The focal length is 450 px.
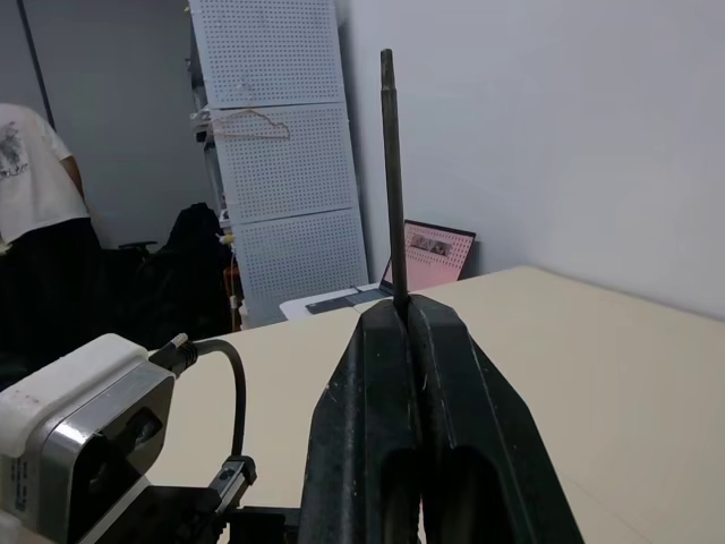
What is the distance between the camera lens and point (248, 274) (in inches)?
58.29

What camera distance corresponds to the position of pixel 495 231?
0.96 m

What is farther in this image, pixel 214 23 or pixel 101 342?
pixel 214 23

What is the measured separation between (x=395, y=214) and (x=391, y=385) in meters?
0.04

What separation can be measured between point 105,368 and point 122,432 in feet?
0.06

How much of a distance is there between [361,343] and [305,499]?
0.085ft

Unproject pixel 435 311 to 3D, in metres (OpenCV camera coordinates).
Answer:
(0.015, 0.007, 0.084)

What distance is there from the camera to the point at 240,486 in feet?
0.58

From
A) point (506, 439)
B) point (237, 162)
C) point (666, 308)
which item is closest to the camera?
point (506, 439)

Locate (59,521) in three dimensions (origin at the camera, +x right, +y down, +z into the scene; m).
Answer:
(-0.074, 0.062, 0.110)

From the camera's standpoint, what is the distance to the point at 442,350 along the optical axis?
7.2 cm

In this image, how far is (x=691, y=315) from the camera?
0.59 m

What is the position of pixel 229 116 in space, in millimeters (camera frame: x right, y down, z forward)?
(-391, -474, 1360)

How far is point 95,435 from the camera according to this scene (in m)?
0.11

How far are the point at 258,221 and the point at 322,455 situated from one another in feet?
4.73

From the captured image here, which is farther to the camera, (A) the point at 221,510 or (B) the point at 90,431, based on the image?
(A) the point at 221,510

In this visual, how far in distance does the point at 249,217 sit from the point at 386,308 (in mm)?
1419

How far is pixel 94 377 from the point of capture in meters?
0.12

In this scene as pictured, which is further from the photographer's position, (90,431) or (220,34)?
(220,34)

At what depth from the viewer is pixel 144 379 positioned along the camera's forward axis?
13.5cm

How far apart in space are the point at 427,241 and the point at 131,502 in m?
1.07

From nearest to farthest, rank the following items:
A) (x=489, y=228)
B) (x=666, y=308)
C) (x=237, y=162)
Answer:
(x=666, y=308), (x=489, y=228), (x=237, y=162)

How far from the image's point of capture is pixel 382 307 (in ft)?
0.28
